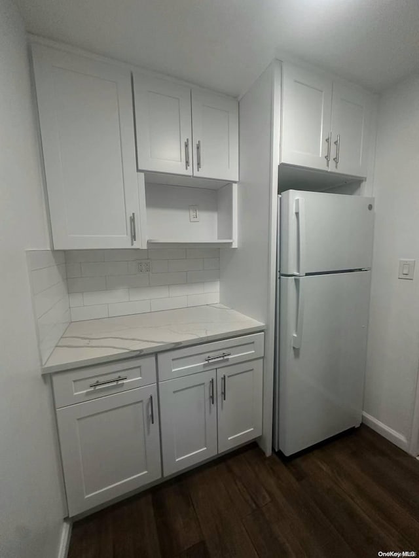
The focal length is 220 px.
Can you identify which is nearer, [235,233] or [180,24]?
[180,24]

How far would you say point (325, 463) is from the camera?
4.78 ft

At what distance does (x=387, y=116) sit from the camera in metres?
1.50

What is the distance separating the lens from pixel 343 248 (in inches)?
56.2

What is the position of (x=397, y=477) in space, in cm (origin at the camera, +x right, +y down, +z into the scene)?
(115, 122, 135)

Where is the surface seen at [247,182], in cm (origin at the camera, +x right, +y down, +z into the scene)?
(26, -65, 149)

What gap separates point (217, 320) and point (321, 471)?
115 cm

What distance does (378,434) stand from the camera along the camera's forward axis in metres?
1.67

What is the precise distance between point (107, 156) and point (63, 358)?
3.58 ft

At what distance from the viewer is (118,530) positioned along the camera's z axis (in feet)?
3.63

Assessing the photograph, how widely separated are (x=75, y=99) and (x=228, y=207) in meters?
1.07

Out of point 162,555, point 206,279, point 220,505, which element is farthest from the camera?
point 206,279

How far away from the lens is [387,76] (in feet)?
4.47

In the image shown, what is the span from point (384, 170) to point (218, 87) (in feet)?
4.14

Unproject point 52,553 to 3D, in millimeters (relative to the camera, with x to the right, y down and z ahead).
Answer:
(-637, 1117, 895)

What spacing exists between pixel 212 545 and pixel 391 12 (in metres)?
2.58

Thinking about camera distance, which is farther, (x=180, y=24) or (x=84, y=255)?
(x=84, y=255)

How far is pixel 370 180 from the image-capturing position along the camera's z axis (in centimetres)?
160

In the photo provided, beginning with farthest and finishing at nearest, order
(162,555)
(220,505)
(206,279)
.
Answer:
(206,279) > (220,505) > (162,555)

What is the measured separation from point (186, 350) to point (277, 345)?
0.62 m

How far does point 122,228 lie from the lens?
1327 mm

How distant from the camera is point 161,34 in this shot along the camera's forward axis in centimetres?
107

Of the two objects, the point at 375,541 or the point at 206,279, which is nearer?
the point at 375,541
